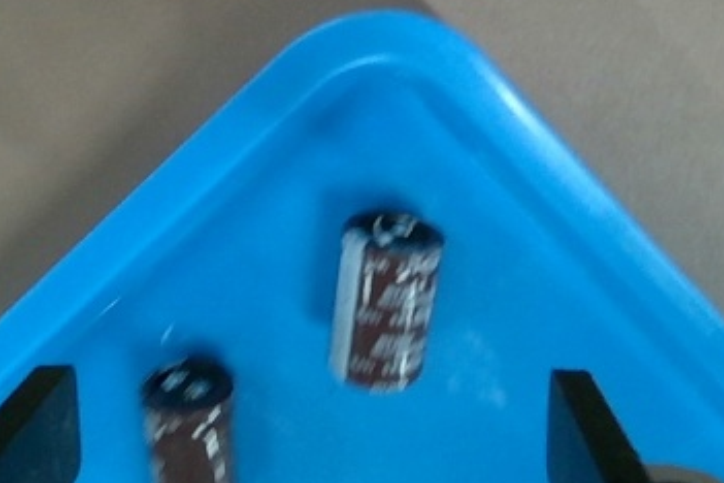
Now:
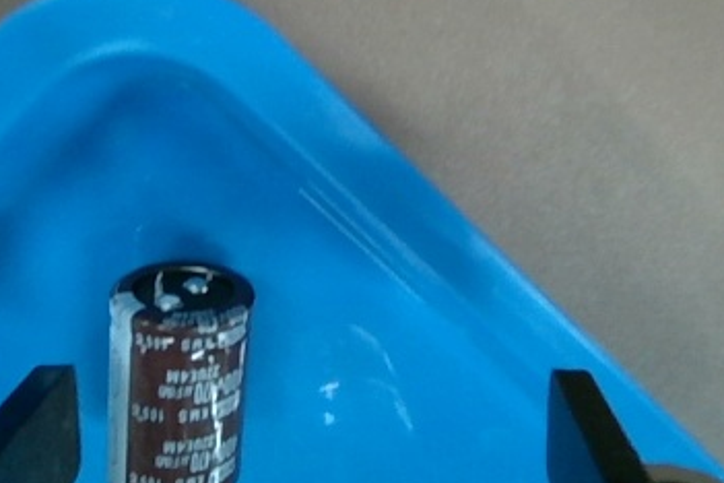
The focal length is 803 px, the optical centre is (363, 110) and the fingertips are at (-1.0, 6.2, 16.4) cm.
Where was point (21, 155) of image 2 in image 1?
[287, 131]
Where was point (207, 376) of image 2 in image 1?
[410, 294]
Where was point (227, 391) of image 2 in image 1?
[422, 305]
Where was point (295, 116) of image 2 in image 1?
[489, 111]
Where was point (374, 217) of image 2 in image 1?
[539, 185]
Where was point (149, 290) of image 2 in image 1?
[371, 227]
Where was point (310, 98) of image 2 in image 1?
[493, 96]
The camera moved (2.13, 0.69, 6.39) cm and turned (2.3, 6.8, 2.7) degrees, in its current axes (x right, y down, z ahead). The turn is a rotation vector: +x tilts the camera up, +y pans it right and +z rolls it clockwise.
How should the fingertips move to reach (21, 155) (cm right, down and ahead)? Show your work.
Match in image 1: (287, 131)
Lens distortion: small
Corrected for the turn = (287, 131) rotated by (-2.3, -6.8, -2.7) degrees = (191, 170)
Parallax in x = 191 − 21 = 170 px
Pixels from centre = 191 − 363 = -172 px
Depth = (focal length × move right − pixels from centre × move ahead) / parallax = (803 × 2.13 − (-172) × 6.39) / 170 = (1710.39 − (-1099.08)) / 170 = 2809.47 / 170 = 16.5 cm
Right of the camera = (x − centre x) × depth / focal length = (21 − 363) × 16.5 / 803 = -7.0 cm
Down from the camera = (y − centre y) × depth / focal length = (155 − 110) × 16.5 / 803 = 0.9 cm
Offset = (right, down, depth) − fingertips = (-7.0, 0.9, 16.5) − (-1.0, 6.2, 16.4) = (-6.0, -5.3, 0.1) cm
Between the fingers? no
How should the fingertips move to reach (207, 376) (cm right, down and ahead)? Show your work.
Match in image 1: (410, 294)
Lens distortion: small
Corrected for the turn = (410, 294) rotated by (-2.3, -6.8, -2.7) degrees = (324, 328)
Parallax in x = 324 − 207 = 117 px
Pixels from centre = 324 − 363 = -39 px
Depth = (focal length × move right − pixels from centre × move ahead) / parallax = (803 × 2.13 − (-39) × 6.39) / 117 = (1710.39 − (-249.21)) / 117 = 1959.6 / 117 = 16.7 cm
Right of the camera = (x − centre x) × depth / focal length = (207 − 363) × 16.7 / 803 = -3.2 cm
Down from the camera = (y − centre y) × depth / focal length = (376 − 110) × 16.7 / 803 = 5.5 cm
Offset = (right, down, depth) − fingertips = (-3.2, 5.5, 16.7) − (-1.0, 6.2, 16.4) = (-2.2, -0.7, 0.3) cm
Between the fingers? maybe
